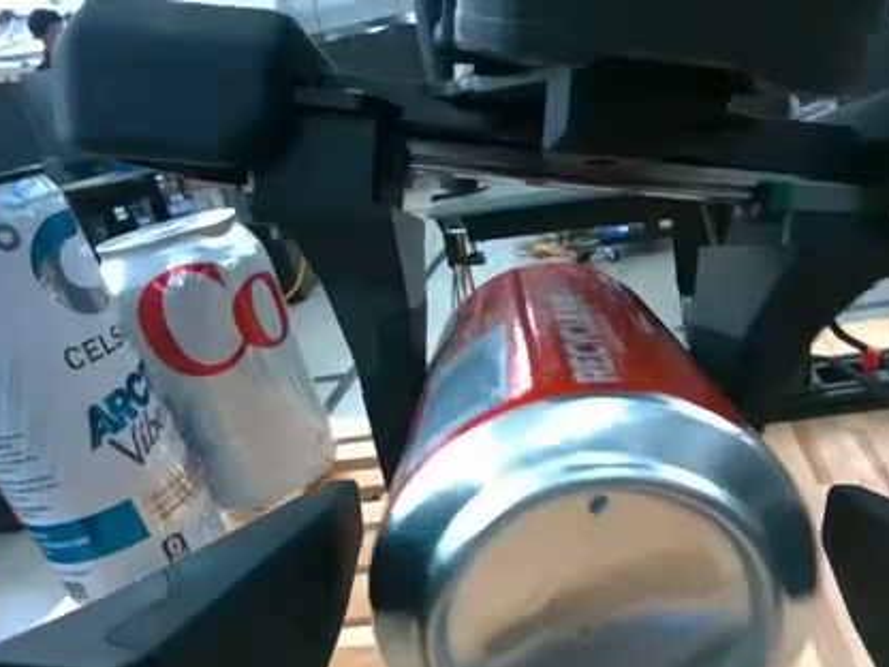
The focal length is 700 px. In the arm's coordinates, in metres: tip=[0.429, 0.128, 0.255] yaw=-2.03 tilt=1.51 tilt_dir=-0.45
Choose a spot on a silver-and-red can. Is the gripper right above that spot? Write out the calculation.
Silver-and-red can: at (595, 574)
Spot straight below the gripper: (595, 511)
Offset right in the picture ≈ -0.001 m
Offset up in the picture ≈ -0.027 m
Picture right, in the arm's axes = (cos(yaw), sin(yaw)) = (cos(-2.03), sin(-2.03)) = (-0.443, -0.896)
Picture up, in the arm's axes = (-sin(yaw), cos(yaw)) = (0.896, -0.443)
Move = offset right × picture right + offset up × picture up = -0.001 × (-0.443, -0.896) + (-0.027) × (0.896, -0.443) = (-0.024, 0.013) m
Goal = tip + move = (0.429, 0.128) + (-0.024, 0.013) = (0.405, 0.141) m
Distance to move = √((-0.024)² + 0.013²) = 0.027 m
Lined up (within 0.02 m)? 0.027 ≥ 0.02, so no
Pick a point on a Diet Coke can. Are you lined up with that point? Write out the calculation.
Diet Coke can: at (186, 268)
Spot straight below the gripper: (595, 511)
Offset right in the picture ≈ -0.138 m
Offset up in the picture ≈ 0.165 m
Picture right, in the arm's axes = (cos(yaw), sin(yaw)) = (cos(-2.03), sin(-2.03)) = (-0.443, -0.896)
Picture up, in the arm's axes = (-sin(yaw), cos(yaw)) = (0.896, -0.443)
Move = offset right × picture right + offset up × picture up = -0.138 × (-0.443, -0.896) + 0.165 × (0.896, -0.443) = (0.209, 0.051) m
Goal = tip + move = (0.429, 0.128) + (0.209, 0.051) = (0.638, 0.179) m
Distance to move = √(0.209² + 0.051²) = 0.215 m
Lined up (within 0.02 m)? 0.215 ≥ 0.02, so no
